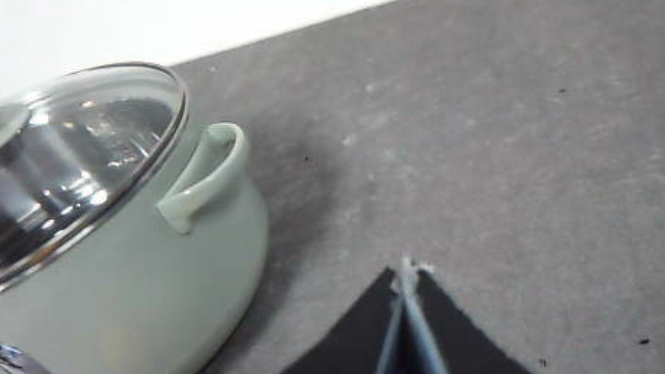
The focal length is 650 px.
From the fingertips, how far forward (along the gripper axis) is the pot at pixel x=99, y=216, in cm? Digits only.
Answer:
18.3
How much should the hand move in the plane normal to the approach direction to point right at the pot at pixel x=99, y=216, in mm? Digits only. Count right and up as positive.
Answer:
-156, -76
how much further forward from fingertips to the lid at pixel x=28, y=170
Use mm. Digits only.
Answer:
326
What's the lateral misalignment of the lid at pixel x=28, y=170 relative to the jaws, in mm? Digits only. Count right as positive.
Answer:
-275
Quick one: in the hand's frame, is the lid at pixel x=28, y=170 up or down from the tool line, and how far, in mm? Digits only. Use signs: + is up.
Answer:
-111
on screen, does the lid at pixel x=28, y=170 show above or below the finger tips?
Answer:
above
